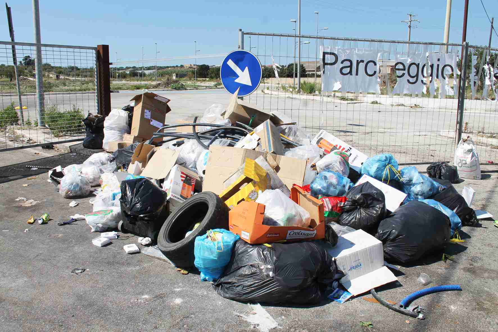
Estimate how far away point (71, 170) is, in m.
5.586
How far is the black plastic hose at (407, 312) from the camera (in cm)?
276.2
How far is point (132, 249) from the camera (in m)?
3.639
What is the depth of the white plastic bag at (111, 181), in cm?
494.1
